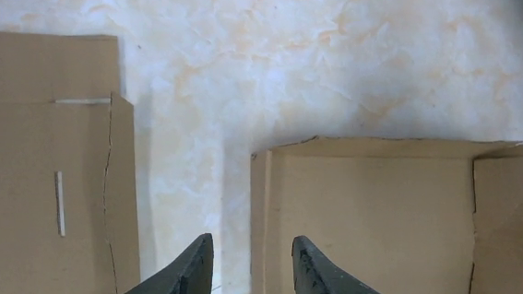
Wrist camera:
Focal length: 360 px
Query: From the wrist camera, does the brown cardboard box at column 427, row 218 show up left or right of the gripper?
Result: right
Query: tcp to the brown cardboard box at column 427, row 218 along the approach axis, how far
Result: 15.6 cm
